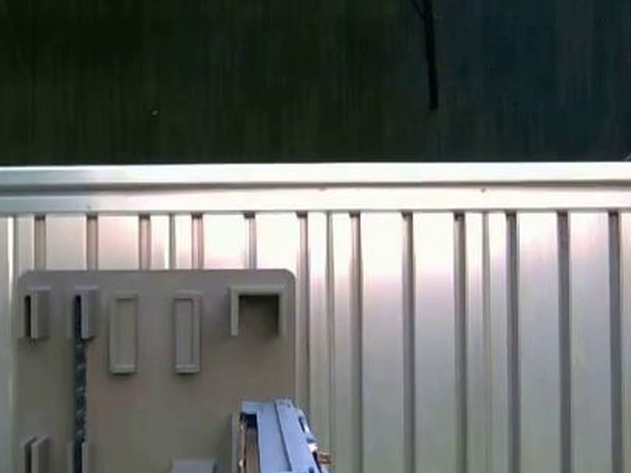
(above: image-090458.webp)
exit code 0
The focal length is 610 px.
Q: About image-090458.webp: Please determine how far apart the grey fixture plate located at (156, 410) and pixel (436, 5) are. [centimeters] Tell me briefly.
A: Around 119 cm.
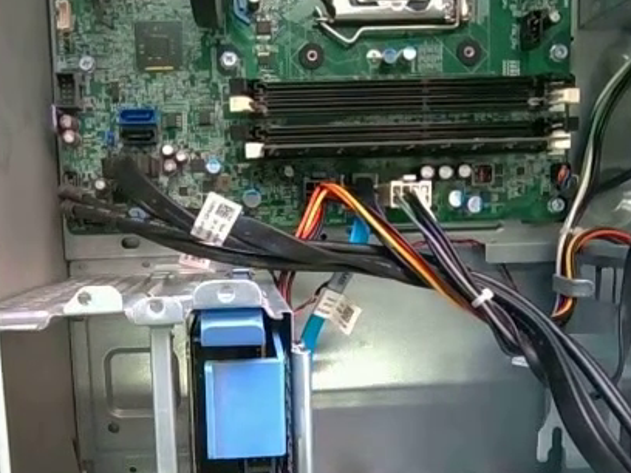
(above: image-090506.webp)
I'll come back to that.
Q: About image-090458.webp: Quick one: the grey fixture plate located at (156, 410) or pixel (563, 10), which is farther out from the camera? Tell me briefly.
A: Pixel (563, 10) is the more distant one.
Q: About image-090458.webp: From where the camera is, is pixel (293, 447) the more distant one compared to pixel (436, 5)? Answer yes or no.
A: no
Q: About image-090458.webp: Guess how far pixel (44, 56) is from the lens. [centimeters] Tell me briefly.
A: About 127 cm.
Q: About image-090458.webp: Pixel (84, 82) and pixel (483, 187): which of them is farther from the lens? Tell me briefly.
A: Pixel (84, 82), I'd say.
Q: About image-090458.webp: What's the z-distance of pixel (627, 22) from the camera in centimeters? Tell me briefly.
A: Somewhere near 143 cm.
